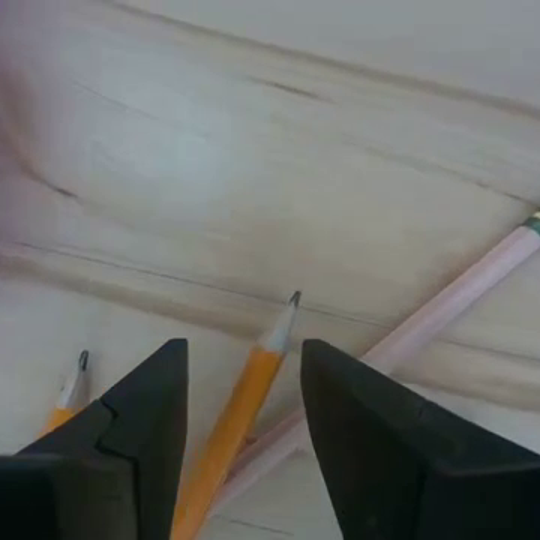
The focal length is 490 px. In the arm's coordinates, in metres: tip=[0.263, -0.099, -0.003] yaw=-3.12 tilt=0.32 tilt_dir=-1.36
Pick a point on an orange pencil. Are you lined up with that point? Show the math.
Orange pencil: at (236, 413)
Where the gripper would land: (245, 342)
Error right in the picture ≈ -0.002 m
Error up in the picture ≈ -0.018 m
Picture right, in the arm's axes = (cos(yaw), sin(yaw)) = (cos(-3.12), sin(-3.12)) = (-1.000, -0.022)
Picture up, in the arm's axes = (-sin(yaw), cos(yaw)) = (0.022, -1.000)
Move = error right · picture right + error up · picture up = -0.002 · (-1.000, -0.022) + (-0.018) · (0.022, -1.000) = (0.002, 0.018) m
New position = tip + move = (0.263, -0.099) + (0.002, 0.018) = (0.265, -0.081) m
Length of the move = √(0.002² + 0.018²) = 0.018 m
Lined up (within 0.02 m)? 0.018 < 0.02, so yes
